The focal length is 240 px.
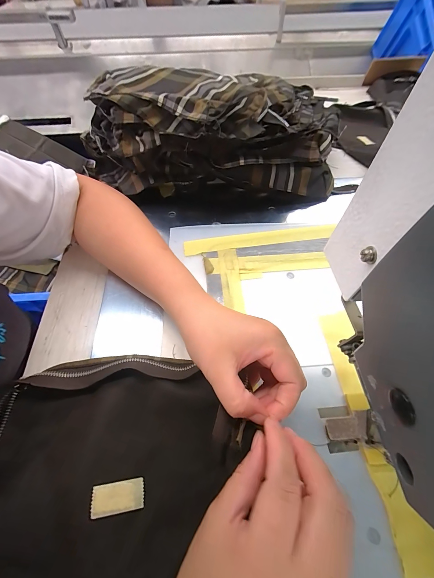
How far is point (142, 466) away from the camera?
19.3cm

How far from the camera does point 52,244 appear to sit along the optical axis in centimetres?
28.6

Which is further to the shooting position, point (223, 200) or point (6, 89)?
point (6, 89)

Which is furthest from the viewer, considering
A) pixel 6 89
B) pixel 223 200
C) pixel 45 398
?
pixel 6 89

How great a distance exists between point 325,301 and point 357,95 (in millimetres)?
625

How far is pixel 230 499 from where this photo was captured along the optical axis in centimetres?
14.8

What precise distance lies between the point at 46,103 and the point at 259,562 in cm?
115.6

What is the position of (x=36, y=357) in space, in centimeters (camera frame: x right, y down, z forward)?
(-19.0, 7.2, 25.8)

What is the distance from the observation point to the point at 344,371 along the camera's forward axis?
23.9 cm

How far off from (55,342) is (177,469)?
0.604 ft

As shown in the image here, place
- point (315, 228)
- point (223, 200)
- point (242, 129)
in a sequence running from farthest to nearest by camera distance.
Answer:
point (223, 200) → point (315, 228) → point (242, 129)

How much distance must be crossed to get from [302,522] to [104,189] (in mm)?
337

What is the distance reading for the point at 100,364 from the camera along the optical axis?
0.790ft

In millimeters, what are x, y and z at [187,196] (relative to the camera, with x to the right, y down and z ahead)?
(-47, -150, 393)

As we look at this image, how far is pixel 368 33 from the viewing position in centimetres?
84.1

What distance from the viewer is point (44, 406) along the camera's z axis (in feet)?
0.741

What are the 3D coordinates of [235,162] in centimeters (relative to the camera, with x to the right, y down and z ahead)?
(2.5, -17.3, 33.4)

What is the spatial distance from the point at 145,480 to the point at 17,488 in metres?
0.102

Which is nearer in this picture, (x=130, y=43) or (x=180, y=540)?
(x=180, y=540)

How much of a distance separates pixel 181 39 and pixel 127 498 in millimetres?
1191

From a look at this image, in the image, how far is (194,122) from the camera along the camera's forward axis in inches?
11.22

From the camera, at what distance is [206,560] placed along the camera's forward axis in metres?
0.125

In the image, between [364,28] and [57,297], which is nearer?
[57,297]
